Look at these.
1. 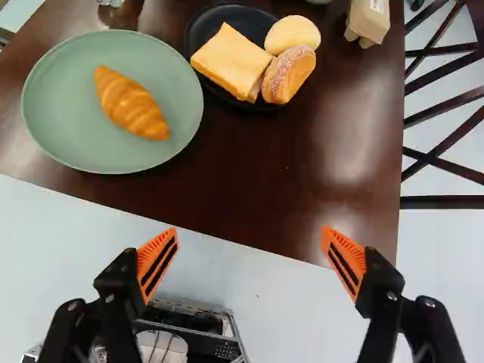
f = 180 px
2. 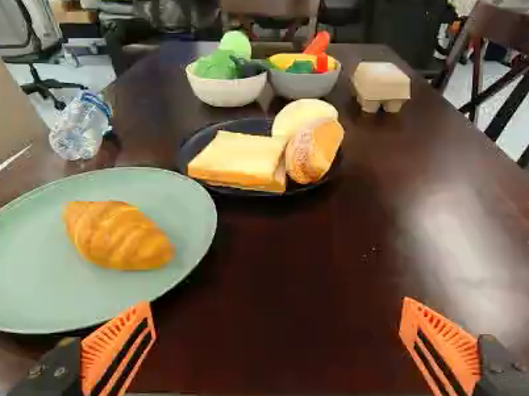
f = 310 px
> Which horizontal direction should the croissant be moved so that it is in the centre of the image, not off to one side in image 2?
Right
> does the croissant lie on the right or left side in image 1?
Left
